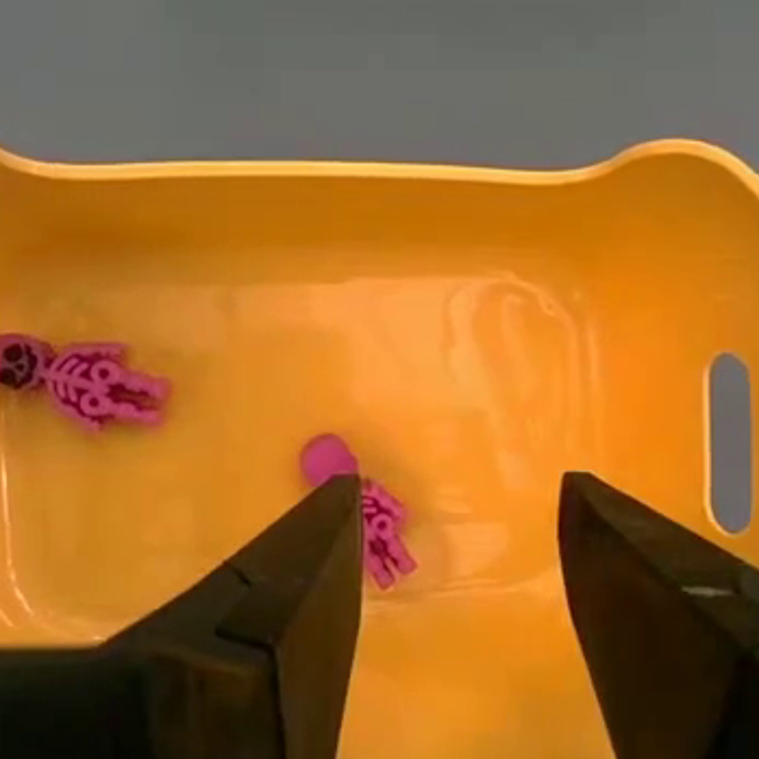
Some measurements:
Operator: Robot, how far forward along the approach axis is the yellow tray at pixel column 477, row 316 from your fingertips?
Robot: 6.0 centimeters
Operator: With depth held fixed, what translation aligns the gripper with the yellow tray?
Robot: right: 0.7 centimeters / up: 1.5 centimeters
